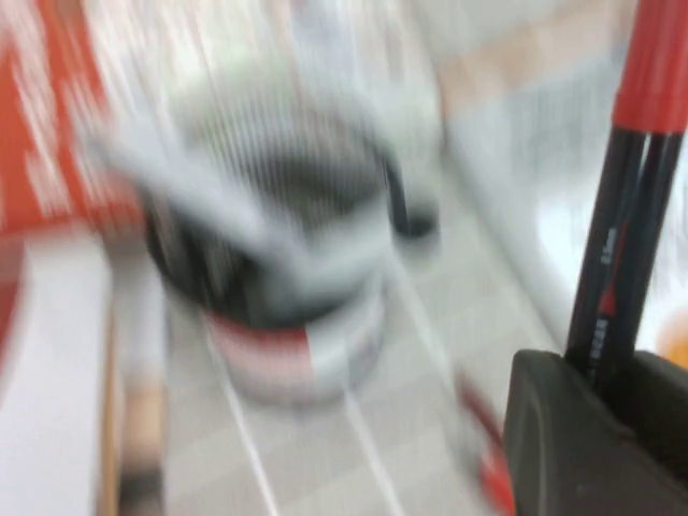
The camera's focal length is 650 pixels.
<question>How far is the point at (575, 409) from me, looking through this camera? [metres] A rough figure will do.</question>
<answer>0.09 metres</answer>
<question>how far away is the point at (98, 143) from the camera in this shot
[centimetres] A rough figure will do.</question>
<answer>33 centimetres</answer>
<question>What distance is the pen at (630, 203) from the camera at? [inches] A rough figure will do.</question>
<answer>4 inches</answer>
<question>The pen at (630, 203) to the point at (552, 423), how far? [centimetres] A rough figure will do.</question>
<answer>3 centimetres</answer>
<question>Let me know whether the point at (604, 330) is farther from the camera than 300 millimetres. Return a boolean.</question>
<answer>false</answer>
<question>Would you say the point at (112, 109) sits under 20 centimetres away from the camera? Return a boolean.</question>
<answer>false</answer>
